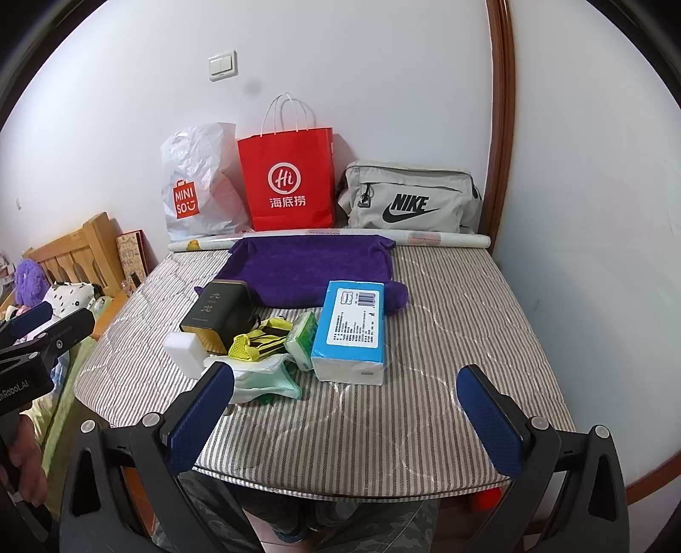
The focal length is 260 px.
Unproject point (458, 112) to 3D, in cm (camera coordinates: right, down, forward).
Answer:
(32.4, -50.9, 57.7)

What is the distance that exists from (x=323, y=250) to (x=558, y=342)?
59.9 centimetres

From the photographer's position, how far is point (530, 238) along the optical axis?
56.4 cm

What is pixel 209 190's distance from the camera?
1.849 ft

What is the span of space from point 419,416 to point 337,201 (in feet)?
1.92

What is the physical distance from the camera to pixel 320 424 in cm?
29.4

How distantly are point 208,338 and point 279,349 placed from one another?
0.390ft

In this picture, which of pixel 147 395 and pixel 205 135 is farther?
pixel 205 135

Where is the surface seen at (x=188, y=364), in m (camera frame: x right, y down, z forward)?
(-0.221, 0.106, 0.310)

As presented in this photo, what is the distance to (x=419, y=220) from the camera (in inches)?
24.15

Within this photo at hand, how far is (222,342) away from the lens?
0.35 m

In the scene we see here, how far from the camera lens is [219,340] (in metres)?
0.35

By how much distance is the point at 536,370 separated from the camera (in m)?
0.33

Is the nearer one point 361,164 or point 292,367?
point 292,367

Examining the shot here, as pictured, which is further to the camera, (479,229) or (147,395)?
(479,229)

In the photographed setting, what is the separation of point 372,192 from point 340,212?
128 mm

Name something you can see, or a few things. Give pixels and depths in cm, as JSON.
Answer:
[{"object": "small green packet", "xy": [303, 340], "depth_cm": 33.3}, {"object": "blue tissue pack", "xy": [351, 328], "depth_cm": 34.1}]

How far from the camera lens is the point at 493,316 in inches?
17.10
